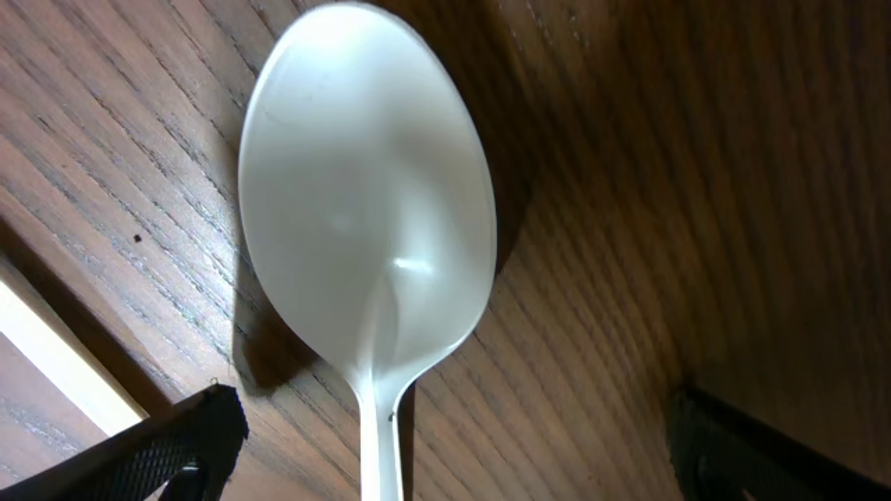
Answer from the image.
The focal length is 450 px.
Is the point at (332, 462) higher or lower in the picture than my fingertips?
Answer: lower
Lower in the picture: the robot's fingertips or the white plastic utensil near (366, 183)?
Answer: the robot's fingertips
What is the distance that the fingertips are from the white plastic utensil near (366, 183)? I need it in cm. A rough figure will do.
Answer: 5 centimeters
